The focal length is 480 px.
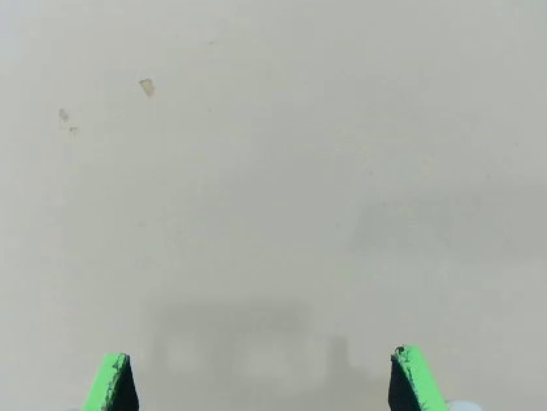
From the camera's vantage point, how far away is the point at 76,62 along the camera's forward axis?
0.940 ft

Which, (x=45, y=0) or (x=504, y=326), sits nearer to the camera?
(x=504, y=326)

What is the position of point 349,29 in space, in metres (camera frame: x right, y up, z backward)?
(0.046, 0.107, -0.274)

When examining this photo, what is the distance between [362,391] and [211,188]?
5.52 inches

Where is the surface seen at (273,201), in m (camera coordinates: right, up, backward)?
(0.000, 0.002, -0.261)

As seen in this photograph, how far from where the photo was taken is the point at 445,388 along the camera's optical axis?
9.34 inches

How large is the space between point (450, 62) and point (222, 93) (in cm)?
13.8

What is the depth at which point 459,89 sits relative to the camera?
26.2cm

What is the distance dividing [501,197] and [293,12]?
16.7 centimetres

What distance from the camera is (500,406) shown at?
232 mm

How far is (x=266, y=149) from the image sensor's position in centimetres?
26.6

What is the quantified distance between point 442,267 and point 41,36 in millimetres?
301

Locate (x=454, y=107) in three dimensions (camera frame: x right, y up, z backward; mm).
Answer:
(106, 58, -261)

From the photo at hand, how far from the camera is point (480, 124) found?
10.14 inches

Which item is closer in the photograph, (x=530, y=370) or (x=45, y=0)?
(x=530, y=370)

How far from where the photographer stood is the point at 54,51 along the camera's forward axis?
290 millimetres

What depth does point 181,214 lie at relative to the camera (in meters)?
0.265

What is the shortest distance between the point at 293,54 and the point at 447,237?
0.138 metres

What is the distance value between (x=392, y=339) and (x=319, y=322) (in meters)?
0.041

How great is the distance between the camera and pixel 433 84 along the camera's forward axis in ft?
0.865
